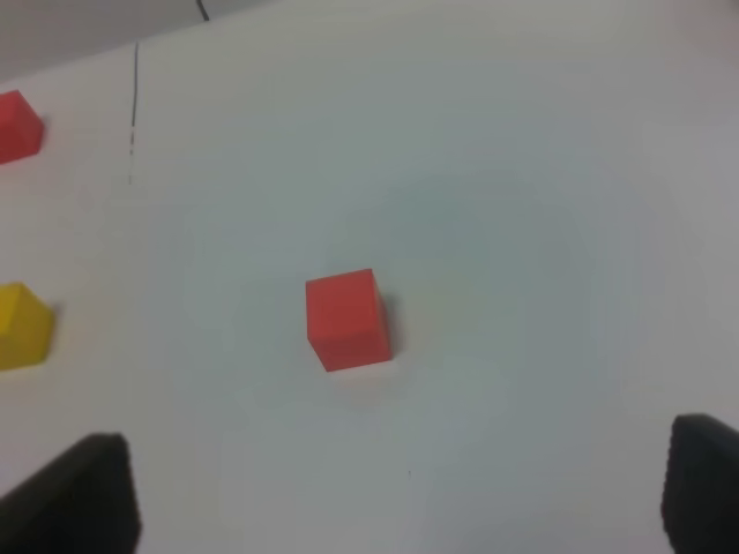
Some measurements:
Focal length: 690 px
> What's the z-distance of the point at column 422, row 342 from the camera?
I'd estimate 0.425 m.
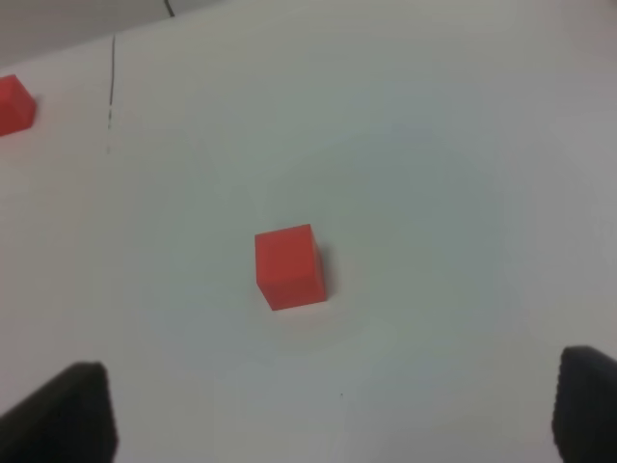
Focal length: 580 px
> What's the z-distance of the point at column 533, row 271 from the camera?
I'd estimate 0.403 m.
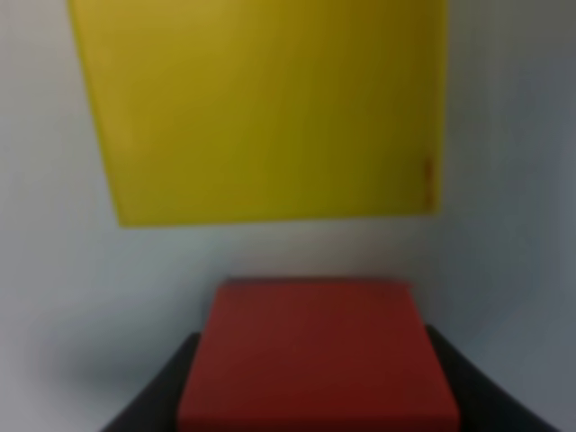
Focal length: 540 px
> What's the z-distance of the point at column 176, row 263 from the camera?
I'd estimate 0.146 m.
